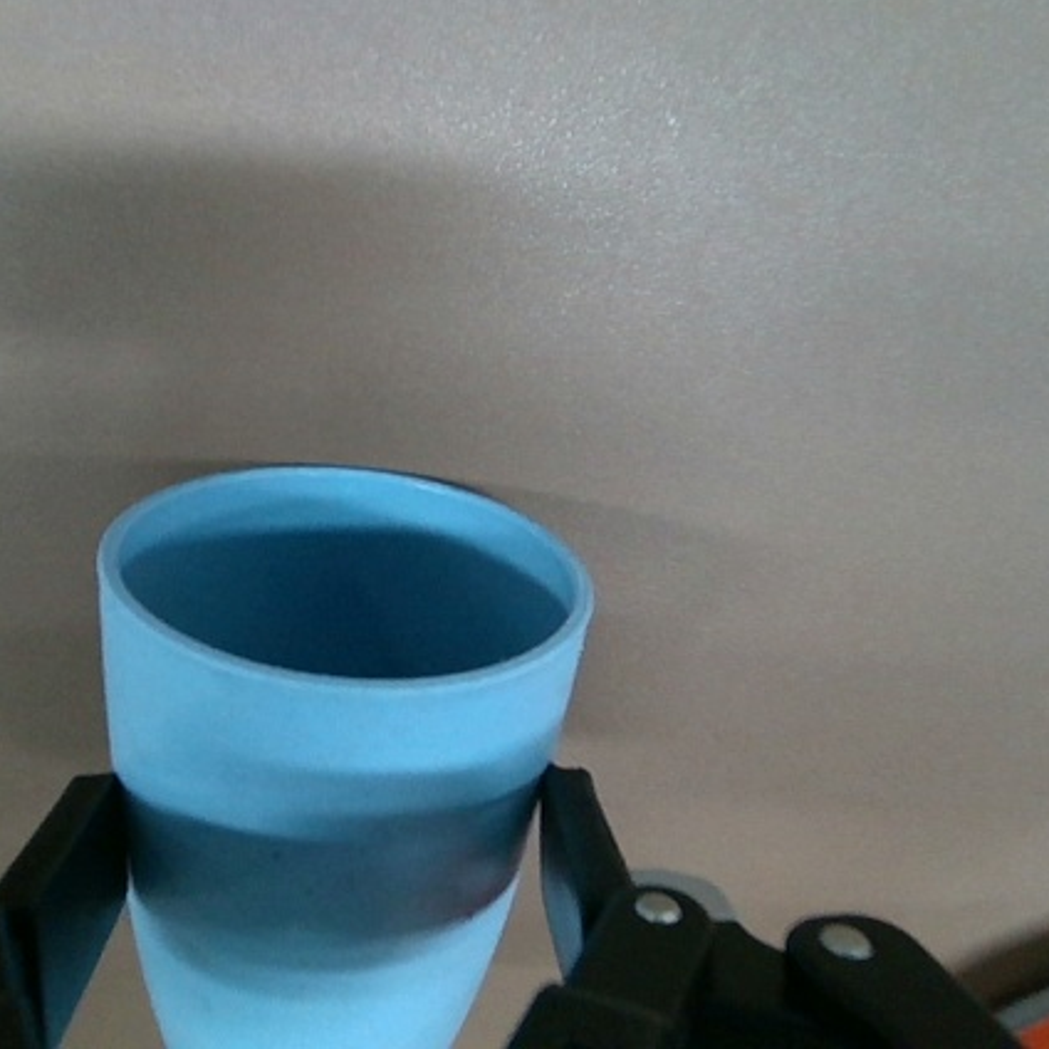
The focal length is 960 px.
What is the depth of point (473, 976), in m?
0.159
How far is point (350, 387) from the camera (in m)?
0.180
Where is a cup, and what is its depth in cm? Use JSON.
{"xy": [342, 646], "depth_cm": 19.1}
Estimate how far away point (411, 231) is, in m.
0.173
